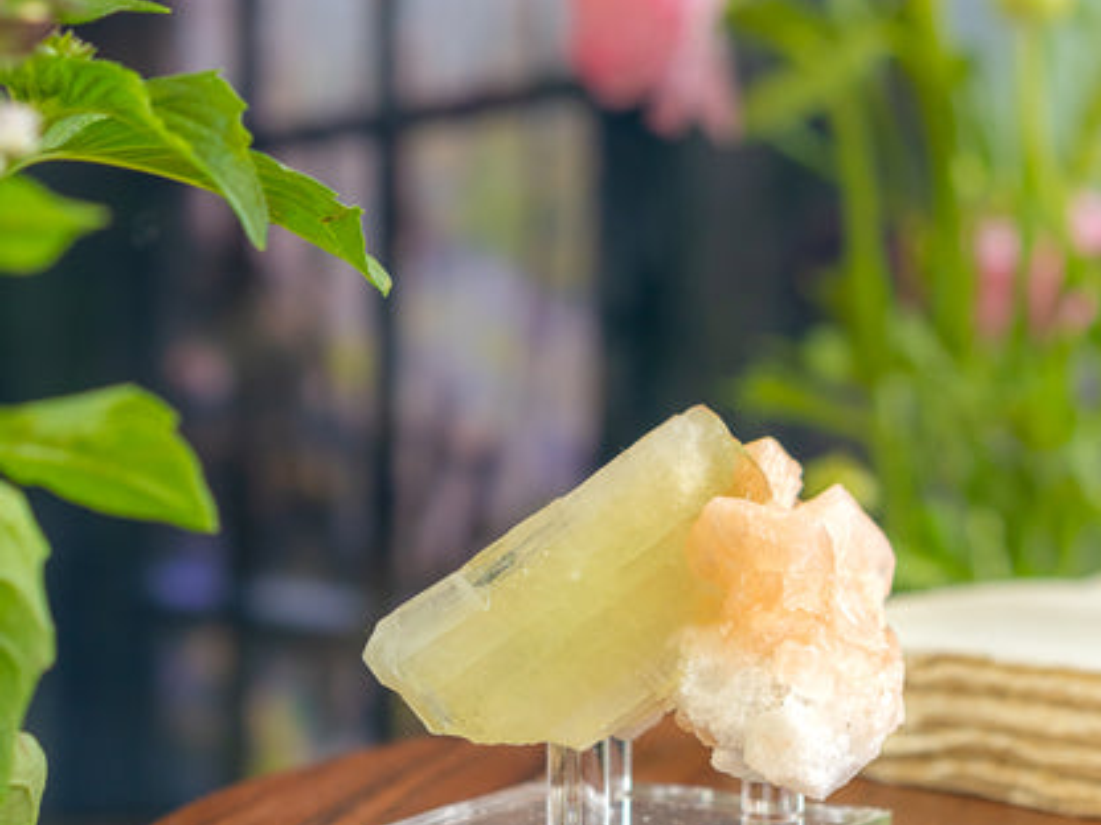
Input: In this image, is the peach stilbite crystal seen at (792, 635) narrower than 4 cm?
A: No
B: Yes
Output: B
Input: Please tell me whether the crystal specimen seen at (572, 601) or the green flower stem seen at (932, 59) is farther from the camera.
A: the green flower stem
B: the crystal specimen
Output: A
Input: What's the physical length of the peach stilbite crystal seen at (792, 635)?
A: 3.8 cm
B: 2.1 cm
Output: A
